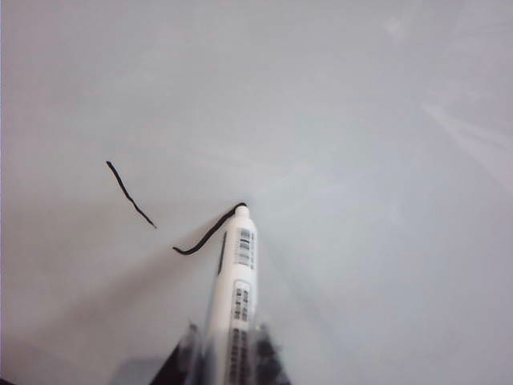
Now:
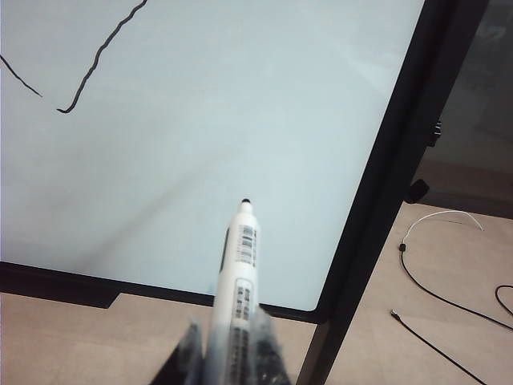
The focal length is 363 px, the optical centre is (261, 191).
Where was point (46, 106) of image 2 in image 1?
[162, 242]
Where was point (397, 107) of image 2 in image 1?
out of view
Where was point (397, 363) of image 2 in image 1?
out of view
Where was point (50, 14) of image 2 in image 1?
[197, 126]
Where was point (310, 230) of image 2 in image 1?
out of view
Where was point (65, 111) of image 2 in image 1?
[184, 252]
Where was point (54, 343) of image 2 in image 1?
out of view
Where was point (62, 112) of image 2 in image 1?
[181, 253]
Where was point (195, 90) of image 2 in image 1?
[396, 261]
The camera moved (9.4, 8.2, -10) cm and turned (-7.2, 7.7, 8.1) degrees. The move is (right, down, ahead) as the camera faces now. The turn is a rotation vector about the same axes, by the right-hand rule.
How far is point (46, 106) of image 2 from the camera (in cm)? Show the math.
In image 1: (162, 242)
Lens distortion: small
Corrected for the turn = (162, 242) rotated by (7.2, -7.7, -8.1) degrees = (114, 215)
Parallax in y = 215 − 106 = 109 px
Pixels from centre = 215 − 191 = 24 px
Depth = (focal length × move down − pixels from centre × move ahead) / parallax = (363 × 8.2 − 24 × (-10)) / 109 = (2976.6 − (-240)) / 109 = 3216.6 / 109 = 29.5 cm
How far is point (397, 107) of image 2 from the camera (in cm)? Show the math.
In image 1: out of view, so can't triangulate
Depth ≈ 27.8 cm
